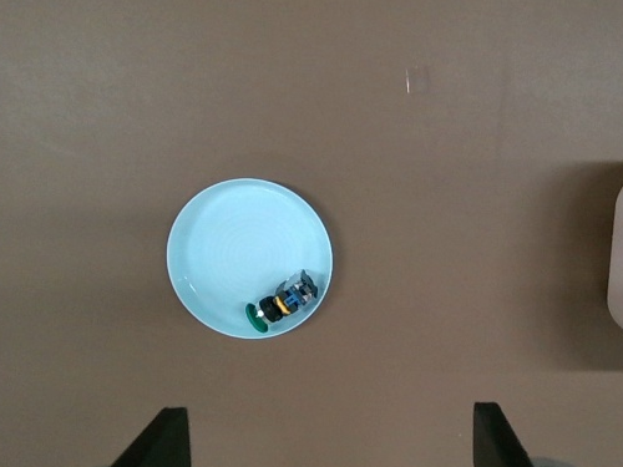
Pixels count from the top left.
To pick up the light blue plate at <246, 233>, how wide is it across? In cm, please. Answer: 18.5
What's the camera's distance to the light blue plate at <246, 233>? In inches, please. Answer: 21.8
